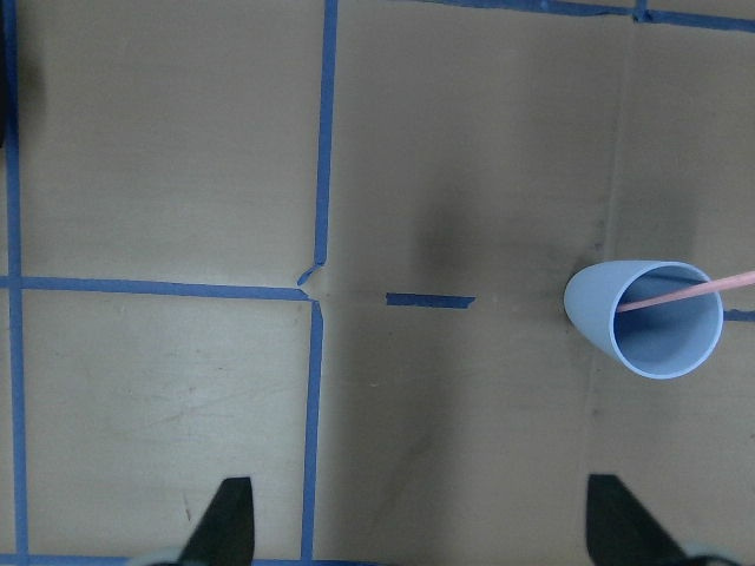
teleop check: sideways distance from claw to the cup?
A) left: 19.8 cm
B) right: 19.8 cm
B) right: 19.8 cm
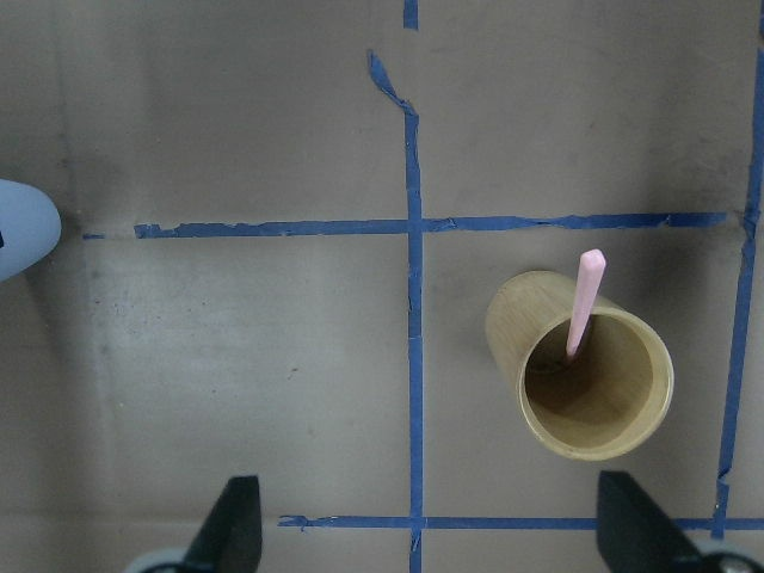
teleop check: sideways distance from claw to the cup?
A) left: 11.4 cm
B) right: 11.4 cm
B) right: 11.4 cm
